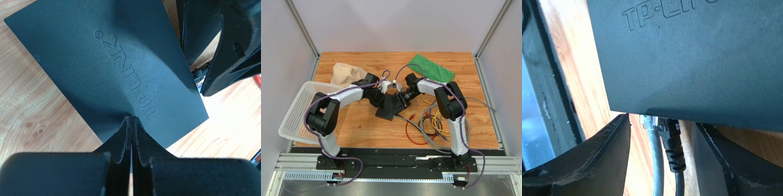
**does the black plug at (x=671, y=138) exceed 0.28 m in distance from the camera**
No.

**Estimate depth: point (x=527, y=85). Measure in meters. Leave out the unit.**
0.494

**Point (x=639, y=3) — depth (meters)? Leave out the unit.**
0.126

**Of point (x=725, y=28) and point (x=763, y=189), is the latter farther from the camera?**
No.

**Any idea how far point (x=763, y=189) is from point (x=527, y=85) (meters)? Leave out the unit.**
0.511

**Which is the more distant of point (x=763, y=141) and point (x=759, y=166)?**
point (x=763, y=141)

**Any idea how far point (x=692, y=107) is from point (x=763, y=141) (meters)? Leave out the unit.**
0.036

